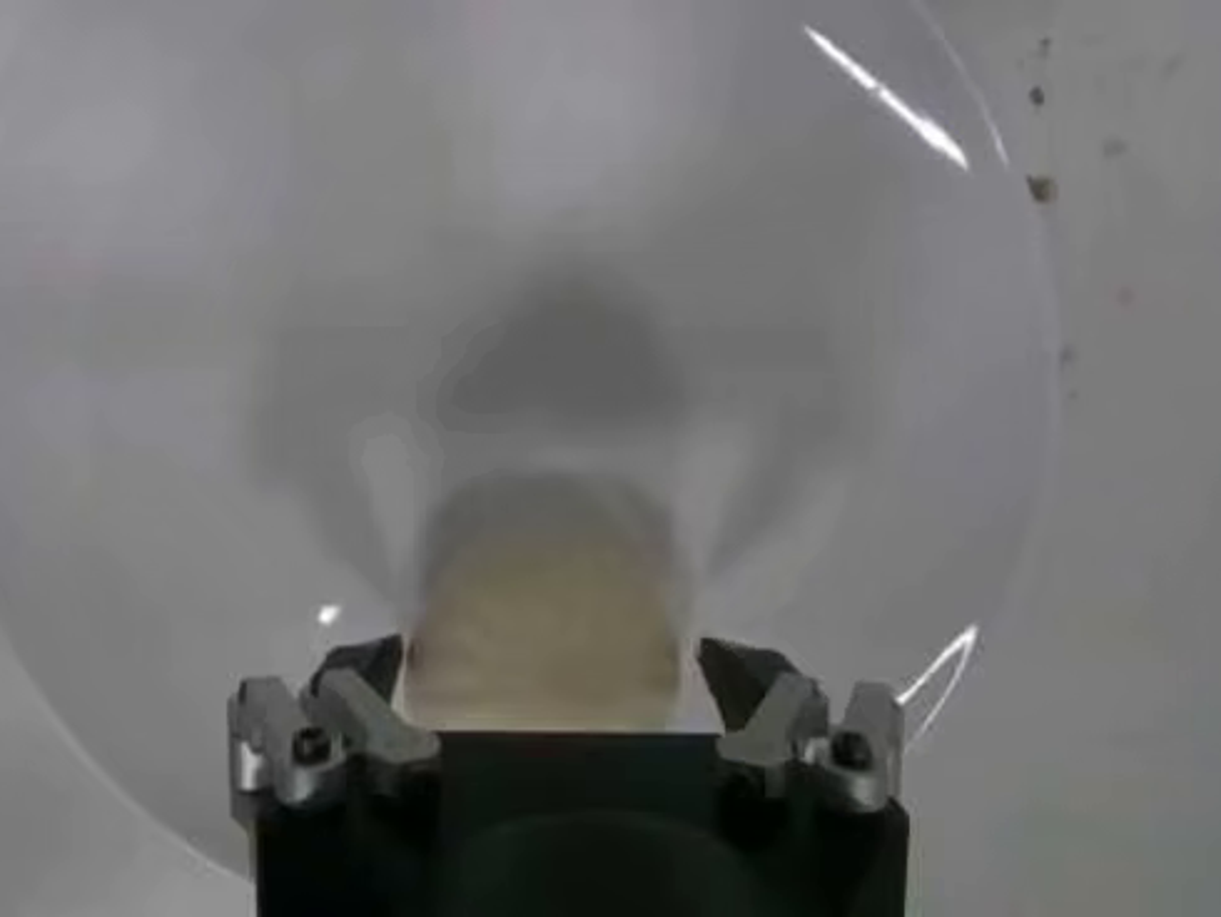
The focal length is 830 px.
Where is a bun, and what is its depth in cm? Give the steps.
Position in the image: (539, 611)
Endpoints: (419, 604), (686, 604)
Size in pixels = 686 − 419 = 267 px
True size ≈ 8.5 cm
Distance = focal length × true size / size in pixels = 830 × 8.5 / 267 = 26.4 cm
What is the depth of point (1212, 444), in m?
0.279
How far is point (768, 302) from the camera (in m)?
0.256
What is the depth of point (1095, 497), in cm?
27.5
